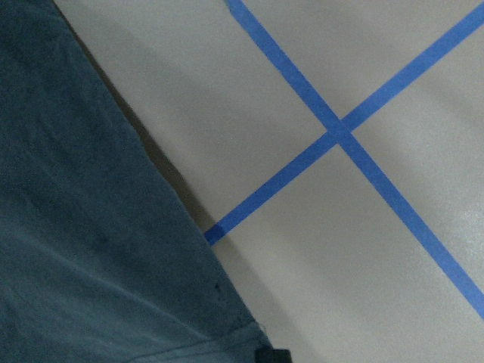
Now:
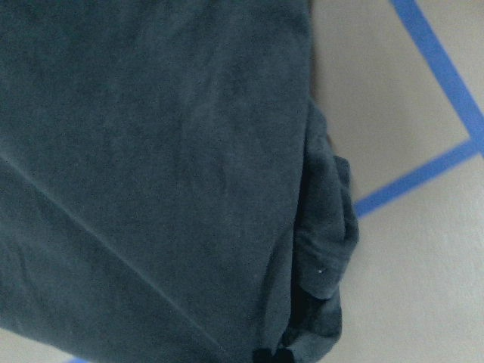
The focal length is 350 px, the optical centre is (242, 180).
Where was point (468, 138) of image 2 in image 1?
[327, 132]
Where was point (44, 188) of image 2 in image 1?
out of view
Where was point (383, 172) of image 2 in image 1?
[266, 168]
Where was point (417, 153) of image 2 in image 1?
[289, 149]
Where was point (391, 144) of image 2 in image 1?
[268, 145]
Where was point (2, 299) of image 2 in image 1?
out of view
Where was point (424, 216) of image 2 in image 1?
[306, 202]
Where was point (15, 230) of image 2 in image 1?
out of view
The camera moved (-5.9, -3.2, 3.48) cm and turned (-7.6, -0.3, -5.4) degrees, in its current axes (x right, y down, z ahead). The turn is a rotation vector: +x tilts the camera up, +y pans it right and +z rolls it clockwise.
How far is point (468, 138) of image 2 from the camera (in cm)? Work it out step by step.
In image 1: (327, 132)
Lens distortion: small
With the camera's turn undone = (327, 132) rotated by (7.6, 0.3, 5.4) degrees = (338, 92)
Shift in x = 338 - 468 = -130 px
Pixels from centre = 338 - 242 = 96 px
Depth = (focal length * move right - pixels from centre * move ahead) / shift = (350 * (-5.9) - 96 * 3.48) / (-130) = (-2065 - 334.08) / (-130) = -2399.08 / (-130) = 18.5 cm
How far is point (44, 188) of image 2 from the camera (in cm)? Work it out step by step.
In image 1: out of view, so can't triangulate
Depth: about 20.9 cm
